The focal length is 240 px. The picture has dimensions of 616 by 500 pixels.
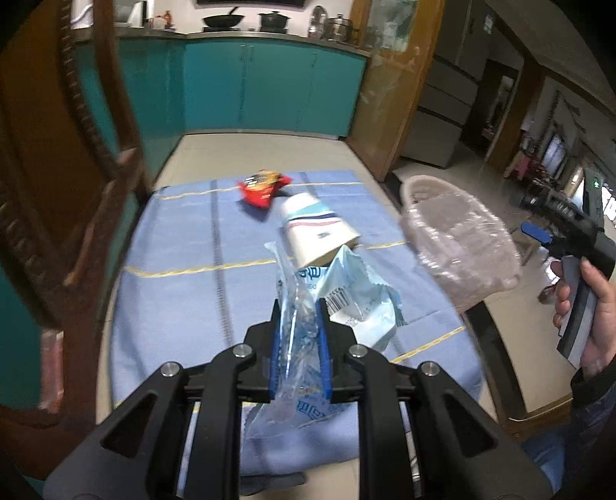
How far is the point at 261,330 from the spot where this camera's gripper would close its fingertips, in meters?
0.046

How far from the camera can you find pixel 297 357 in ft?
0.316

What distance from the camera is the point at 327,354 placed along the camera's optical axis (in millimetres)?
75

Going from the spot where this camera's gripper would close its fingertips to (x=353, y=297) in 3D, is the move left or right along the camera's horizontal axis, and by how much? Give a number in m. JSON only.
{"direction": "right", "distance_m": 0.029}

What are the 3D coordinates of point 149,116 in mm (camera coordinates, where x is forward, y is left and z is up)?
(802, 682, 604)

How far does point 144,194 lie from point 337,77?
5.336 ft

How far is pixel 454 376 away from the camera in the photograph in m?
0.200

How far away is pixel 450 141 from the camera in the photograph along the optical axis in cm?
168.3

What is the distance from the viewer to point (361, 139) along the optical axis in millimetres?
1545

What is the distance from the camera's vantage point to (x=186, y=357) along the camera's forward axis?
0.189m

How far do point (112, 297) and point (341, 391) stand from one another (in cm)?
24.4

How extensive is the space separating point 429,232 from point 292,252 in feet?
0.611

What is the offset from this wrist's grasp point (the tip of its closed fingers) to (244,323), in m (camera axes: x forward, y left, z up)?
(0.094, 0.054, -0.041)

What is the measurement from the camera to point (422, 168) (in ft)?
5.791

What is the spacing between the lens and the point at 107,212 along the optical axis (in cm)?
18.2

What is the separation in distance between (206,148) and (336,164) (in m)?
0.847

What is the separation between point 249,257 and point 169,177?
1.101 meters

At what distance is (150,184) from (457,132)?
2334mm

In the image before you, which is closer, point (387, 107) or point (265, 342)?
point (265, 342)

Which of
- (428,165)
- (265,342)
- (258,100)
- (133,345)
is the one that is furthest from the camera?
(428,165)

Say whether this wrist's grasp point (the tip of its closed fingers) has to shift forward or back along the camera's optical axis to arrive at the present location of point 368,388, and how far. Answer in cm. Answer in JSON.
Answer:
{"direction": "back", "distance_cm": 7.3}

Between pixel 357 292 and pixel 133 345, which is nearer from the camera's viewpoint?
pixel 357 292

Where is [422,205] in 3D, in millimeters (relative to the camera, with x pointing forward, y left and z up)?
(417, -246, 83)

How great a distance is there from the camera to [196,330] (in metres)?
0.209

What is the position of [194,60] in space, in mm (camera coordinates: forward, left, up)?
(1069, 678, 1230)

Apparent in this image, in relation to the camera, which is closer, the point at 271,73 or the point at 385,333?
the point at 385,333

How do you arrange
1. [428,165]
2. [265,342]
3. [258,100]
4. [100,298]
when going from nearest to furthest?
[265,342] < [100,298] < [258,100] < [428,165]
